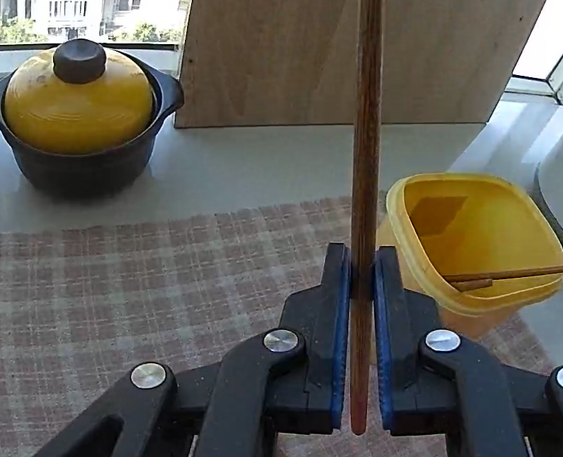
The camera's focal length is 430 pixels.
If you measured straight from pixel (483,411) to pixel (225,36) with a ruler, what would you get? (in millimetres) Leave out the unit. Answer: 422
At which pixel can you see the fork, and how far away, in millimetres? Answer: No fork in this image.
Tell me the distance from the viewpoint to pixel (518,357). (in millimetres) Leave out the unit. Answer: 381
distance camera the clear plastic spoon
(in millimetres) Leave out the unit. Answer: Not in frame.
